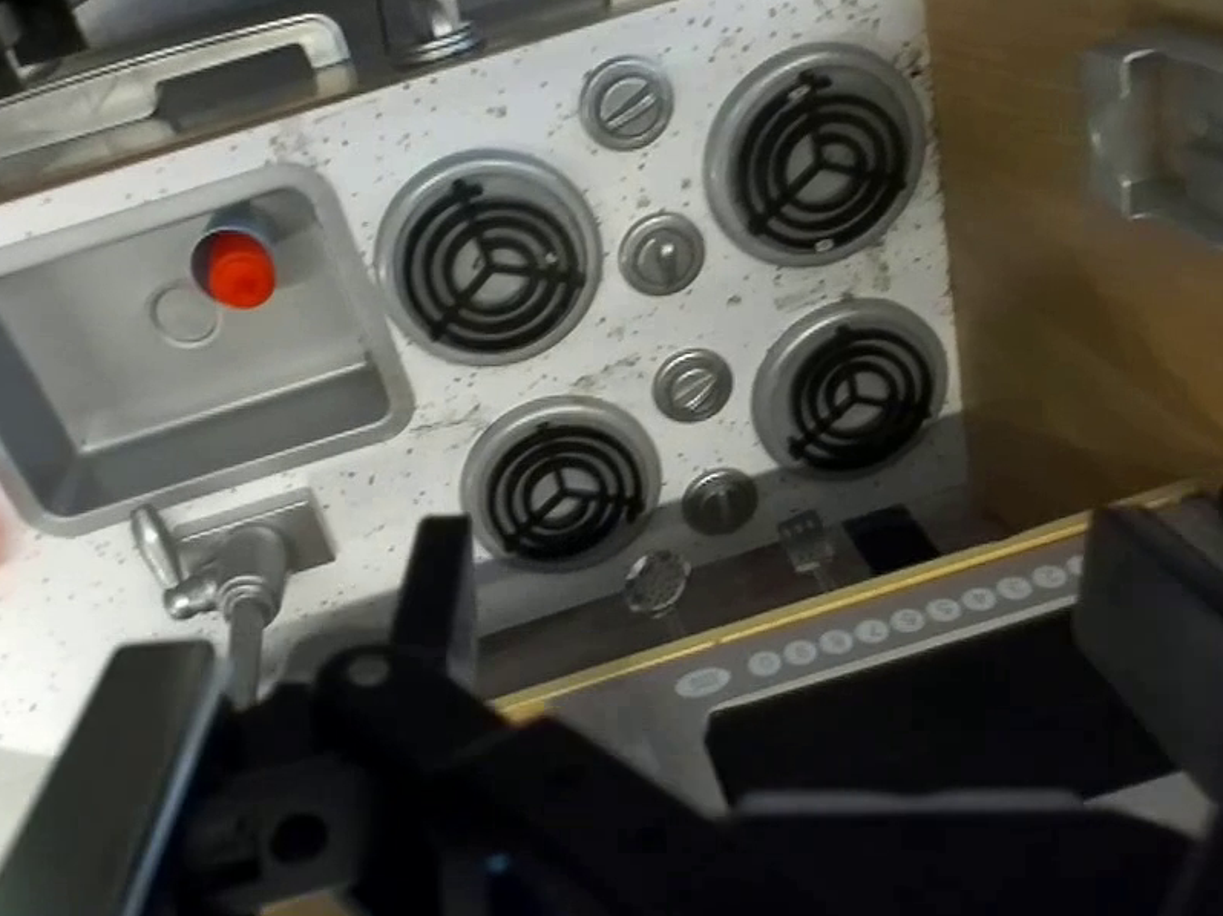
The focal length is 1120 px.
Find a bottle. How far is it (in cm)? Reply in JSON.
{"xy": [239, 270], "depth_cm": 60.8}
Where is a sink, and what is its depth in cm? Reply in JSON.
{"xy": [104, 363], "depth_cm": 71.9}
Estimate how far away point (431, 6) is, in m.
0.63
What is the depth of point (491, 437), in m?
0.71
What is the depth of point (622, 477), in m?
0.73
